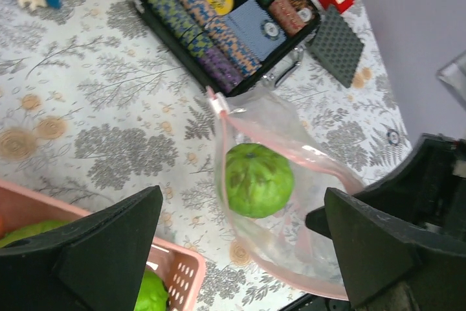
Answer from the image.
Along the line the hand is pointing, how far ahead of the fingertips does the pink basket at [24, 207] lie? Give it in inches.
approx. 3.1 in
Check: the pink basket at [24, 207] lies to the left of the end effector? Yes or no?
yes
